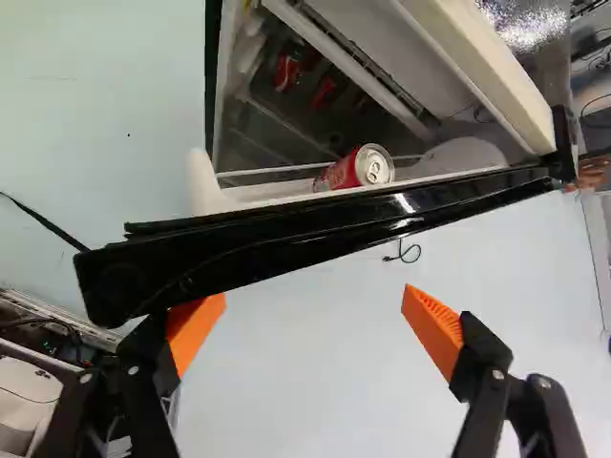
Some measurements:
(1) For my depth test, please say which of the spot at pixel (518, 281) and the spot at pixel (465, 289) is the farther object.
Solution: spot at pixel (518, 281)
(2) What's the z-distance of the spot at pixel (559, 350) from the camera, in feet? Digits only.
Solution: 6.7
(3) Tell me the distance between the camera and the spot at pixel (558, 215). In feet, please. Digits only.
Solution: 7.2
